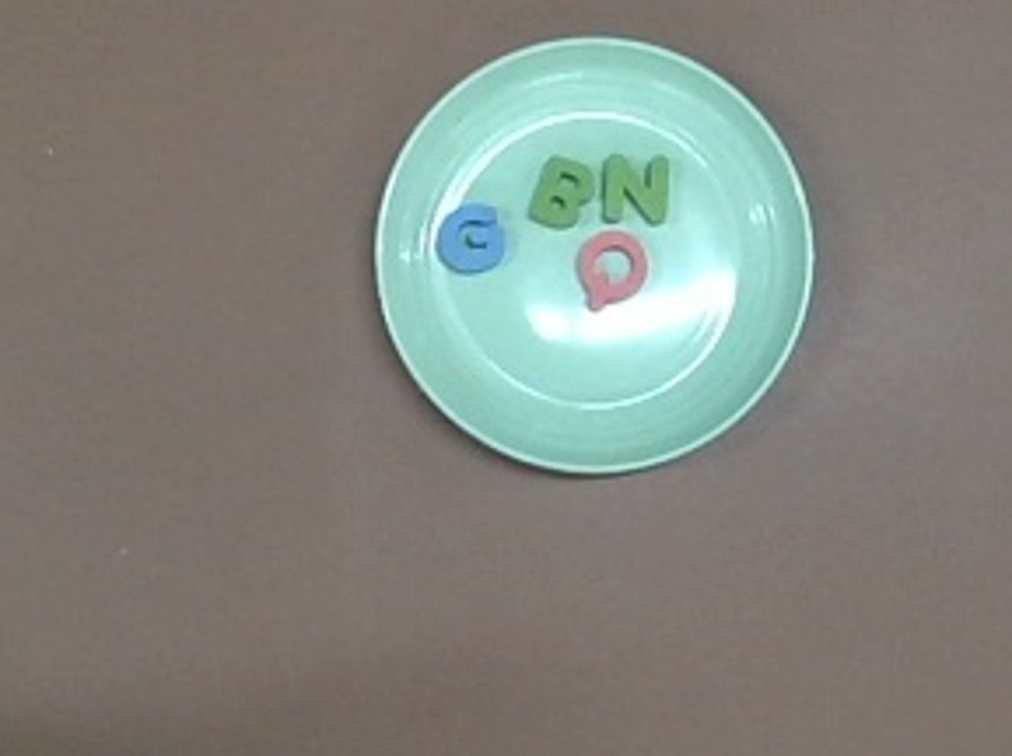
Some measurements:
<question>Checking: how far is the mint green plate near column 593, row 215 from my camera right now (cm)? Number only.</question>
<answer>63.3</answer>
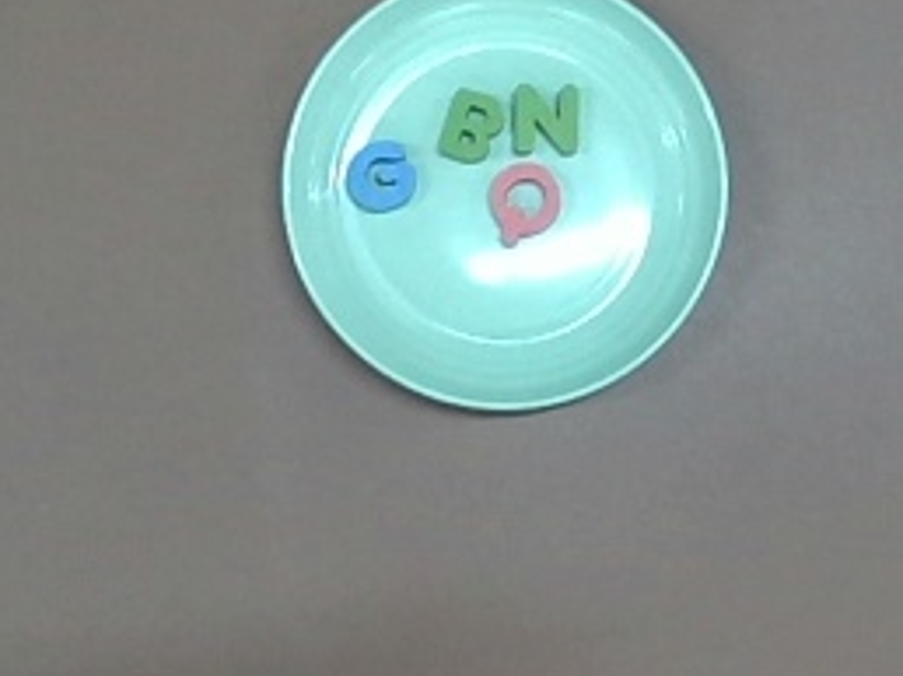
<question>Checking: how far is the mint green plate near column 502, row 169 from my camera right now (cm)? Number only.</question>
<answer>62.2</answer>
